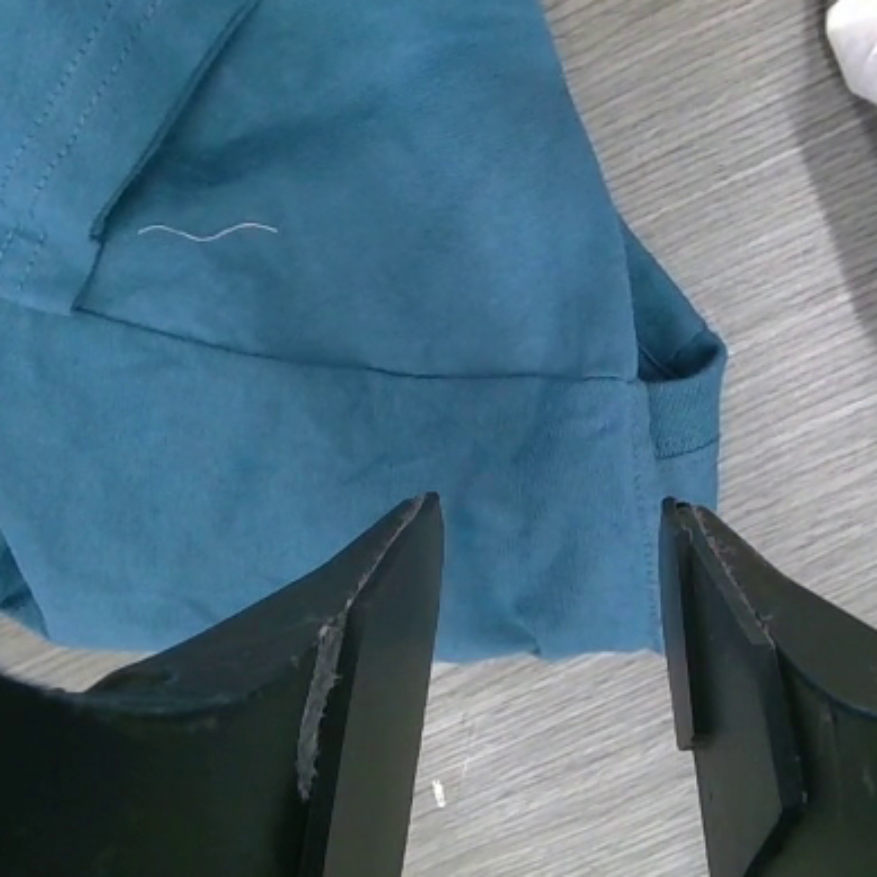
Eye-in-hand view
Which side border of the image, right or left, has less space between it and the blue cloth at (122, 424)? Left
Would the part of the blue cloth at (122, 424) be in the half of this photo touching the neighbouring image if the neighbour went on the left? Yes
